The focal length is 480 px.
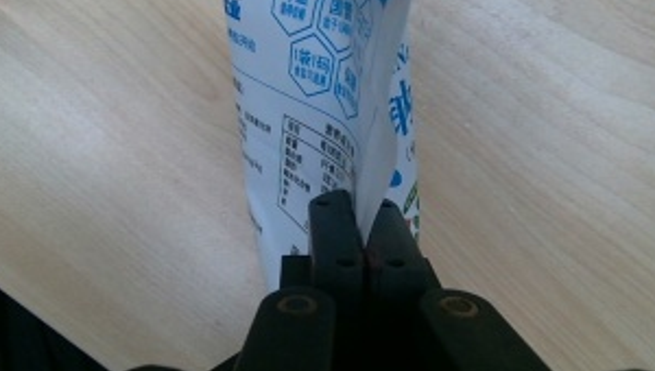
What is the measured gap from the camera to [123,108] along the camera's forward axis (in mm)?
206

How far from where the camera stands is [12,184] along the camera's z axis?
20.9cm

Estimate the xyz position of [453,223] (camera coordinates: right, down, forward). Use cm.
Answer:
(5.6, 1.7, 21.4)

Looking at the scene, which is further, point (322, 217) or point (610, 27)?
point (610, 27)

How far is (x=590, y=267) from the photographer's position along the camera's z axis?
217 mm

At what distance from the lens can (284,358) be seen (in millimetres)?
60

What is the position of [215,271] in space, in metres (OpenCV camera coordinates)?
(-0.052, 0.040, 0.215)

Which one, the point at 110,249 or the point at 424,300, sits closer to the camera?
the point at 424,300

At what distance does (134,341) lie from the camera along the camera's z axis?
0.22 metres

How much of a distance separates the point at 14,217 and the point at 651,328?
11.77 inches

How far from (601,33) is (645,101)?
0.115 feet

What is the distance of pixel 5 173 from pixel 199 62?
10.2cm

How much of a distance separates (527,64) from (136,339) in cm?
21.5

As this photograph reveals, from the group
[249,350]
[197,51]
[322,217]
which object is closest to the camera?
[249,350]

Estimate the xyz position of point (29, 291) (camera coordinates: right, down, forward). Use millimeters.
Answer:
(-141, 50, 215)

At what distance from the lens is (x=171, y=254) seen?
8.41 inches

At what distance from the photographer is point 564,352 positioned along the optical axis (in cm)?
22.2

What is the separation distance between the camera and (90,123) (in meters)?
0.21

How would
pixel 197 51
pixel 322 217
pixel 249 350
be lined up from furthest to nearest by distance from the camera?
pixel 197 51 → pixel 322 217 → pixel 249 350

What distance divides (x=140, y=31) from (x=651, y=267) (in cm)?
24.9

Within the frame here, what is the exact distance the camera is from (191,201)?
0.21m

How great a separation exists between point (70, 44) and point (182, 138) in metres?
0.06

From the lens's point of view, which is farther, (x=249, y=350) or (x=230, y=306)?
(x=230, y=306)
